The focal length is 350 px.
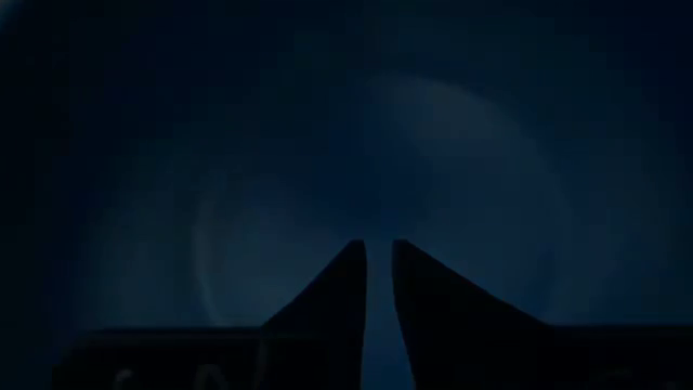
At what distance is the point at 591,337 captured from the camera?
1.38 inches

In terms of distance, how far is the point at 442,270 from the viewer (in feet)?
0.271

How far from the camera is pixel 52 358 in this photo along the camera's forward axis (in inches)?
4.10

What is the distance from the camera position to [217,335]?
0.034 metres
